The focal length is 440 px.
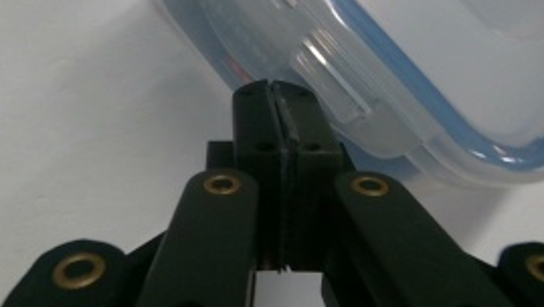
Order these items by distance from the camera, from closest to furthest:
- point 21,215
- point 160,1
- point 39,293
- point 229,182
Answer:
point 39,293 → point 229,182 → point 21,215 → point 160,1

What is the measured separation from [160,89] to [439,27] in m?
0.122

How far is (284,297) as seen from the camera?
13.1cm

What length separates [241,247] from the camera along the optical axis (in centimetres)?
6.4

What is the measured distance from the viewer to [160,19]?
151 mm

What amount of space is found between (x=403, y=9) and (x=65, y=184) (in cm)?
14.8

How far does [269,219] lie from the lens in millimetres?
86

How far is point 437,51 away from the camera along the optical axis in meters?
0.183

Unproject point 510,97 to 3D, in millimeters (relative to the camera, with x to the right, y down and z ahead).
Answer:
(97, -23, 185)

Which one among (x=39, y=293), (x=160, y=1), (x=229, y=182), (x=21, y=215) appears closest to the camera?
(x=39, y=293)

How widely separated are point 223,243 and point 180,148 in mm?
76

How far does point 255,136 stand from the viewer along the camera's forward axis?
0.090 metres

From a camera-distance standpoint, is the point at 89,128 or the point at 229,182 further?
the point at 89,128

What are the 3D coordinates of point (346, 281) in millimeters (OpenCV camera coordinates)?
(13, 22, 78)

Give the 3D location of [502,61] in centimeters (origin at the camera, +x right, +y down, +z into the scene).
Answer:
(9.8, -3.9, 19.2)

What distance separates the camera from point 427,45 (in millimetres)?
183

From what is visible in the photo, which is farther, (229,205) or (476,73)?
(476,73)

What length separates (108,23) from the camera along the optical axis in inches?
5.67

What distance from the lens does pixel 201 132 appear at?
14.1 cm

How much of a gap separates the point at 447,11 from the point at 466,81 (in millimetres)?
36

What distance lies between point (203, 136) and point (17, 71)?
61 mm

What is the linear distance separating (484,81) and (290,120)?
12.4 centimetres

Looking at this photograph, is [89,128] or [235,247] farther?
[89,128]
